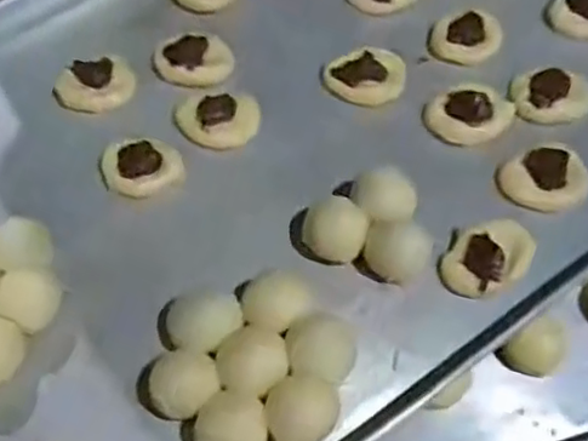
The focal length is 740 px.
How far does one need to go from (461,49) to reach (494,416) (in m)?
0.28

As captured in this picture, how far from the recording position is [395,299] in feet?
1.57

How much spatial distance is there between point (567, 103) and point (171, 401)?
0.35 m

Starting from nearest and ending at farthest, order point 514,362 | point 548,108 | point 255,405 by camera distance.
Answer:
point 255,405 < point 514,362 < point 548,108

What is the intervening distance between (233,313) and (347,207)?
103mm

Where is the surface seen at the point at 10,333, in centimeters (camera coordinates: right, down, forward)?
(-17.8, 7.2, 46.2)

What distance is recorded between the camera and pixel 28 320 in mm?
469

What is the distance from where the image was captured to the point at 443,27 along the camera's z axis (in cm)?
59.2

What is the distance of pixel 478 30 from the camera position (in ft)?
1.93

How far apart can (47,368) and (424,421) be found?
0.783 feet

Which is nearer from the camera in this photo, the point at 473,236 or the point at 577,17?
the point at 473,236

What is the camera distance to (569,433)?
461 mm

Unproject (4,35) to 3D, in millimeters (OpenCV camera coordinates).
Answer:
(-230, -146, 597)

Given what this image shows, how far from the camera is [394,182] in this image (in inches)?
19.19

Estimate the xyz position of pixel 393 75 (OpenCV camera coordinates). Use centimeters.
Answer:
(7.5, -10.8, 56.6)

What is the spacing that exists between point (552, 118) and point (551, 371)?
0.605ft

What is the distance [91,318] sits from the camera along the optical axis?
1.554ft

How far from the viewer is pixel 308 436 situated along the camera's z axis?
1.403 ft

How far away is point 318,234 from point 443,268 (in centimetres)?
8.5

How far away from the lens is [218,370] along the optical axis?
43.6 cm

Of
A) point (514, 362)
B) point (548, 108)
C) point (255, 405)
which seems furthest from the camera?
point (548, 108)

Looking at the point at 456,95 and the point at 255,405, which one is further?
the point at 456,95
